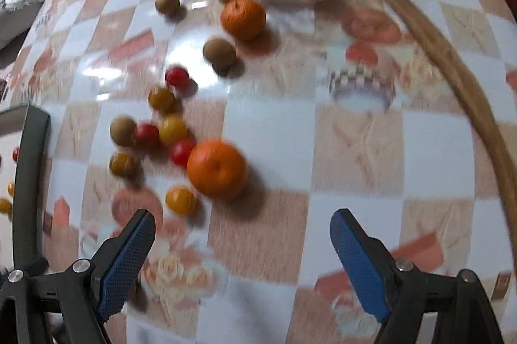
(1) Left or right: which direction should I push the brown fruit at (121, 128) to close its gap with the photo's centre line?
Solution: Right
(2) If this photo were printed on thin paper and held up to a light, would the brown fruit at (121, 128) look to the right or left of the orange at (216, 166) when seen from the back?
Solution: Right
